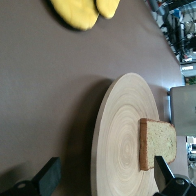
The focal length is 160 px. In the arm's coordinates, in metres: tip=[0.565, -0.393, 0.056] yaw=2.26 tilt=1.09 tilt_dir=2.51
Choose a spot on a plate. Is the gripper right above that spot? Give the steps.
Plate: at (121, 134)
Spot straight below the gripper: (96, 158)
Gap right in the picture ≈ 0.118 m
Gap up in the picture ≈ 0.014 m
Picture right, in the arm's axes = (cos(yaw), sin(yaw)) = (cos(2.26), sin(2.26)) = (-0.636, 0.772)
Picture up, in the arm's axes = (-sin(yaw), cos(yaw)) = (-0.772, -0.636)
Move = gap right × picture right + gap up × picture up = 0.118 × (-0.636, 0.772) + 0.014 × (-0.772, -0.636) = (-0.086, 0.082) m
New position = tip + move = (0.565, -0.393) + (-0.086, 0.082) = (0.479, -0.311) m
Length of the move = √((-0.086)² + 0.082²) = 0.119 m
Lined up (within 0.02 m)? 0.119 ≥ 0.02, so no
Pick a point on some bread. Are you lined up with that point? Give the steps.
Bread: at (160, 143)
Spot straight below the gripper: (96, 158)
Gap right in the picture ≈ 0.264 m
Gap up in the picture ≈ -0.018 m (measured parallel to the ground, though from here the point appears above the landing spot)
Picture right, in the arm's axes = (cos(yaw), sin(yaw)) = (cos(2.26), sin(2.26)) = (-0.636, 0.772)
Picture up, in the arm's axes = (-sin(yaw), cos(yaw)) = (-0.772, -0.636)
Move = gap right × picture right + gap up × picture up = 0.264 × (-0.636, 0.772) + (-0.018) × (-0.772, -0.636) = (-0.154, 0.215) m
New position = tip + move = (0.565, -0.393) + (-0.154, 0.215) = (0.411, -0.178) m
Length of the move = √((-0.154)² + 0.215²) = 0.264 m
Lined up (within 0.02 m)? 0.264 ≥ 0.02, so no
